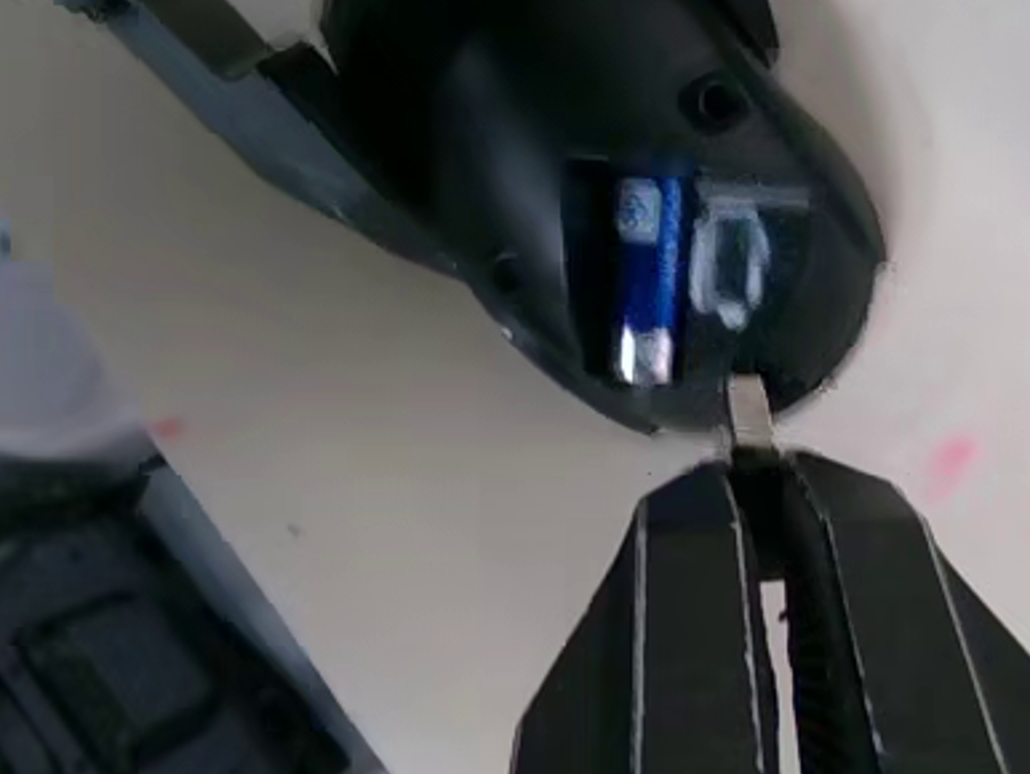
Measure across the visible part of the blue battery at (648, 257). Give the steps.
Real span ≈ 3.2 cm
Edges: (647, 385), (650, 180)
Span in the image = sqrt((650 - 647)^2 + (385 - 180)^2) = 205 px
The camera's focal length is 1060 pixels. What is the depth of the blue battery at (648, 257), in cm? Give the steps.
Distance = focal length * real span / span in the image = 1060 * 3.2 / 205 = 16.5 cm
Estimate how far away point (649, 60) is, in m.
0.15
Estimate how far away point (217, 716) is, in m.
0.39
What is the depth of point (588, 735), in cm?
6.5
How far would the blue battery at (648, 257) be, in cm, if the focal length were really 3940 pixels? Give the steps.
Distance = focal length * real span / span in the image = 3940 * 3.2 / 205 = 61.5 cm
